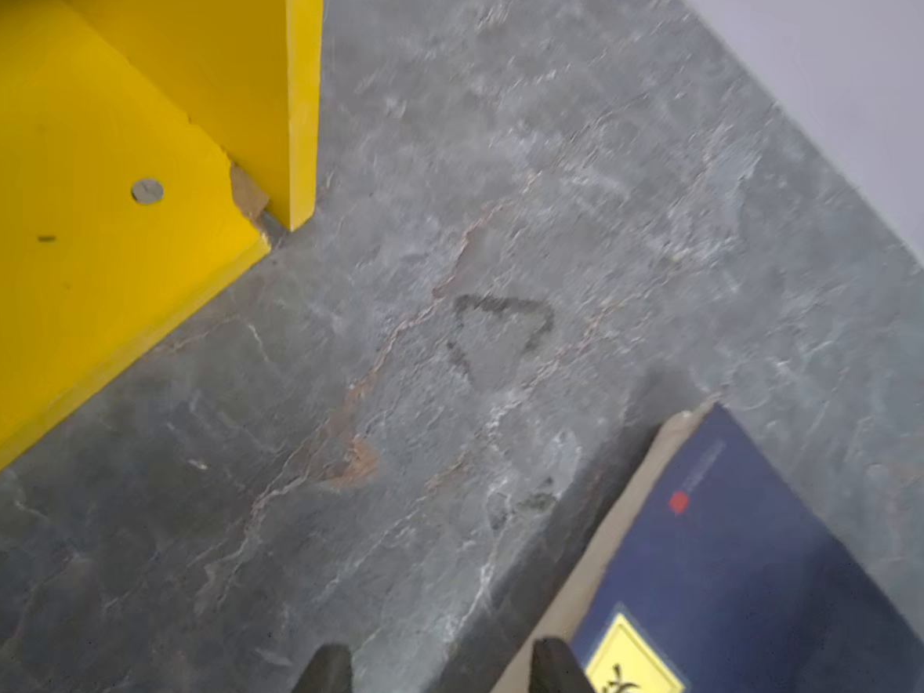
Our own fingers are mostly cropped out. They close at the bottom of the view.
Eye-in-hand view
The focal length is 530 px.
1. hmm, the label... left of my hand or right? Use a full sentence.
Relative to the end effector, the label falls on the right.
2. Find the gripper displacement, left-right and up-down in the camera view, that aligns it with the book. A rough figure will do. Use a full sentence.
To aim the arm at the book, jog it 4 inches to the right and 3 inches down.
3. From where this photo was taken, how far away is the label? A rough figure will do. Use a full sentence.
Relative to the camera, the label sits at a depth of 6 inches.
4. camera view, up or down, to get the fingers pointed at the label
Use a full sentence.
In my own camera frame, to point at the label I have to go down.
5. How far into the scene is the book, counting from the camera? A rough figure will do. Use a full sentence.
From where the picture was taken, the book is about 7 inches away.
